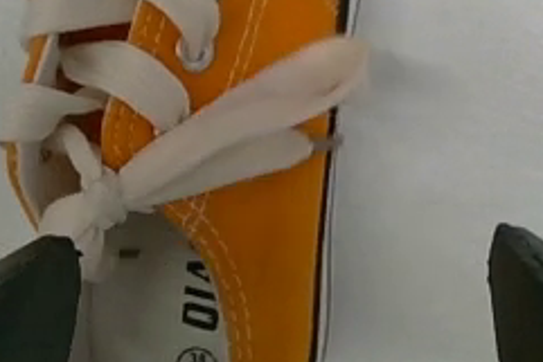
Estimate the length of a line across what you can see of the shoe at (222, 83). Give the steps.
Physical span ≈ 7.0 cm
Edges: (23, 83), (359, 83)
Span in the image = 359 - 23 = 336 px
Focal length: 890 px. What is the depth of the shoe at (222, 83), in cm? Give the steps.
Depth = focal length × physical span / span in the image = 890 × 7.0 / 336 = 18.5 cm
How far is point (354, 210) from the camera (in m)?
0.245
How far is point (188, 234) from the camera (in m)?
0.186
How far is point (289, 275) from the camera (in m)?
0.207
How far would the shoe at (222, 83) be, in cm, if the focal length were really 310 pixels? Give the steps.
Depth = focal length × physical span / span in the image = 310 × 7.0 / 336 = 6.5 cm
